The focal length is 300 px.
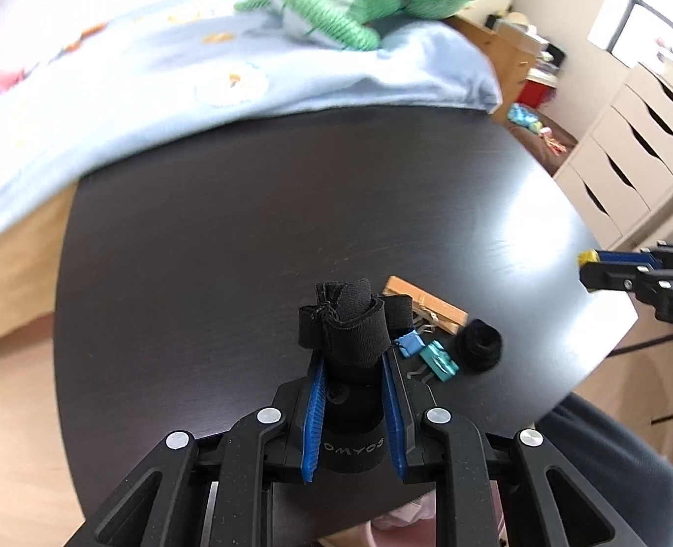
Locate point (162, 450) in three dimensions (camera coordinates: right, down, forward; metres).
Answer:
(-0.047, 0.045, 0.060)

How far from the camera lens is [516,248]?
0.847ft

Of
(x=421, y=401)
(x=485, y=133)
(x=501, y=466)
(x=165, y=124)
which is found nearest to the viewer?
(x=501, y=466)

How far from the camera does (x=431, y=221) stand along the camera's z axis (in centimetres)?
25.9

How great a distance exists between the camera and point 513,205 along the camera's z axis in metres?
0.290

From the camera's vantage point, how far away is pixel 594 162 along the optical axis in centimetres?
68.6

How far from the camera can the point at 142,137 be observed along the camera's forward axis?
10.31 inches

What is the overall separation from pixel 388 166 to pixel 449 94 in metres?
0.212

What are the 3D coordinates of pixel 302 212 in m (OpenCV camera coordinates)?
(-0.028, -0.050, 0.248)

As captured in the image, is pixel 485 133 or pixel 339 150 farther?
pixel 485 133

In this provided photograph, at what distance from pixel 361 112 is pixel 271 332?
28.8cm

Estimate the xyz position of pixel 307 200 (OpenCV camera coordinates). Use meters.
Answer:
(-0.025, -0.063, 0.255)

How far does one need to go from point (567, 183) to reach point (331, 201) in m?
1.046

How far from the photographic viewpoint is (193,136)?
0.954 ft

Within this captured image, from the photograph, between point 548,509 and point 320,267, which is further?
point 320,267

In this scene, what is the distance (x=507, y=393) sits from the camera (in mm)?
187

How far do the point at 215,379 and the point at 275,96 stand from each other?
11.69 inches

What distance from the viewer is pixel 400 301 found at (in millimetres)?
121

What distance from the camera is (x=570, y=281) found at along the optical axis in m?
0.247

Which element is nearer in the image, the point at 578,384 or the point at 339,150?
the point at 578,384

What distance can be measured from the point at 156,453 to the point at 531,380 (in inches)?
9.67

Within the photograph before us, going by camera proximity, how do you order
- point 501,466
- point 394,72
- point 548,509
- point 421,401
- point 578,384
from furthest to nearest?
point 394,72, point 578,384, point 421,401, point 501,466, point 548,509

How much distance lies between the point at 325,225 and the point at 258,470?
0.204 metres
